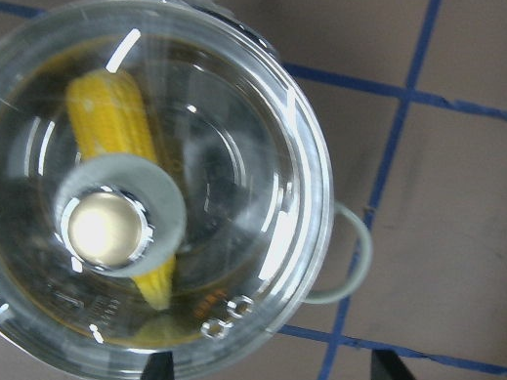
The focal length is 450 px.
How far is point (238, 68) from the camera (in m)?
0.280
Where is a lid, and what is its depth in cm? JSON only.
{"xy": [245, 168], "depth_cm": 35.5}
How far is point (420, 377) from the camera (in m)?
0.452
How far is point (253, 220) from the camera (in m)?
0.350
